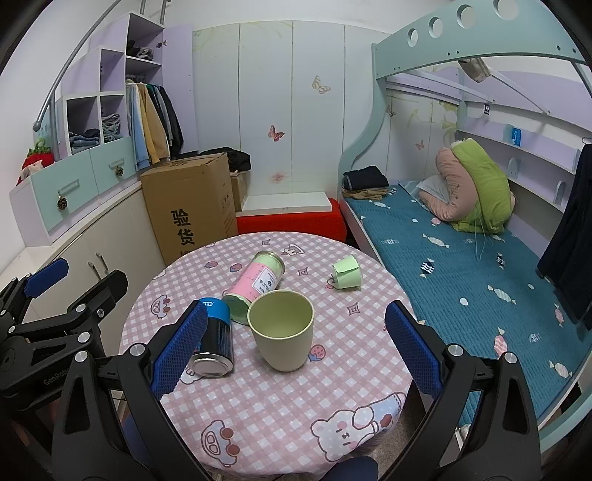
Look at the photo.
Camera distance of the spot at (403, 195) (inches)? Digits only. 65.4
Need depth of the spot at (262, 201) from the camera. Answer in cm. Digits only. 172.9
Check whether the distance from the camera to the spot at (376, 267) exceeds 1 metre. No.
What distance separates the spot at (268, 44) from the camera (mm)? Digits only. 1238
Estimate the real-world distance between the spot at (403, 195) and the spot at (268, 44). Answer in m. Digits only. 1.596
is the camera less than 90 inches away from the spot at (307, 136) Yes.
